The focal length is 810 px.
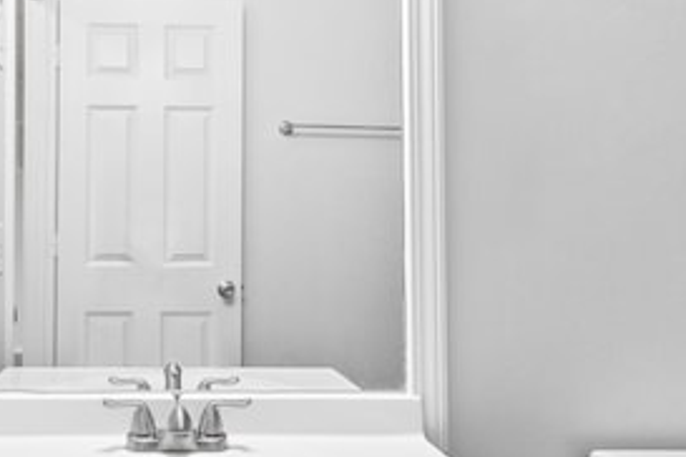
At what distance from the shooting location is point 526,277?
1.24 meters

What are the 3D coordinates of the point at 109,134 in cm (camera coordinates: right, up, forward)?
(-34, 14, 113)

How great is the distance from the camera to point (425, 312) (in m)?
1.20

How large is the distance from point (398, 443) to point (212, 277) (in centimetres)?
34

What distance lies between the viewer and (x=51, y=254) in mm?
1121

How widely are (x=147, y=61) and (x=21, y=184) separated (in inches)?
10.2

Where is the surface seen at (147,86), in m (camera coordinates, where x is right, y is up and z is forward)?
(-0.28, 0.21, 1.13)

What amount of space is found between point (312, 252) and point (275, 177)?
12 centimetres

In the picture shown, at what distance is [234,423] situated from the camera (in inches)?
44.6

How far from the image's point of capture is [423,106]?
1196 millimetres

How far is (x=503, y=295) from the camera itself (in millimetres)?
1232

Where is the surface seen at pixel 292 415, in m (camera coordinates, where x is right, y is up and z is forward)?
(-0.07, -0.26, 1.15)

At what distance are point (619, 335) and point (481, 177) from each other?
298mm

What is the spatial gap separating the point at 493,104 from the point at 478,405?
1.41ft

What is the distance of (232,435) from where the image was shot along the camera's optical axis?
112 cm

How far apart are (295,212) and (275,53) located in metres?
0.23

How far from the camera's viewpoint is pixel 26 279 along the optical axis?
1.12 metres

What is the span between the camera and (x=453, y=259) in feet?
3.99
